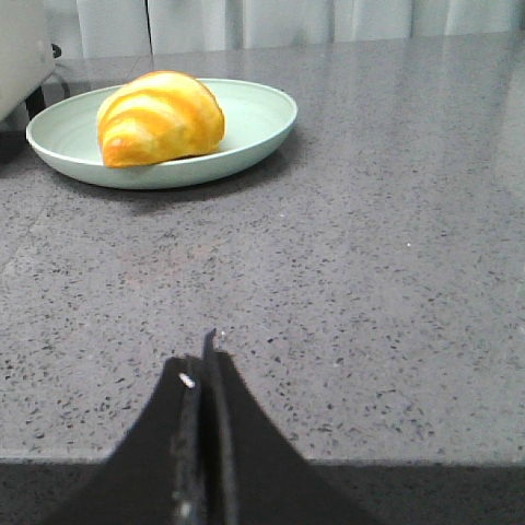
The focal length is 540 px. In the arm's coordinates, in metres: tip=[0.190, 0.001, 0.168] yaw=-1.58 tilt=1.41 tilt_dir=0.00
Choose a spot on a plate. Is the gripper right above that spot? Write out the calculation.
Plate: pixel (258, 121)
Where the gripper would land: below the picture
Gap right in the picture ~ 0.046 m
Gap up in the picture ~ 0.329 m
Picture right, in the arm's axes = (cos(yaw), sin(yaw)) = (cos(-1.58), sin(-1.58)) = (-0.009, -1.000)
Picture up, in the arm's axes = (-sin(yaw), cos(yaw)) = (1.000, -0.009)
Move = gap right * picture right + gap up * picture up = 0.046 * (-0.009, -1.000) + 0.329 * (1.000, -0.009) = (0.329, -0.049) m
Target = tip + move = (0.190, 0.001) + (0.329, -0.049) = (0.519, -0.048) m
Length of the move = sqrt(0.329**2 + (-0.049)**2) = 0.333 m
Lined up (within 0.02 m)? 0.333 >= 0.02, so no
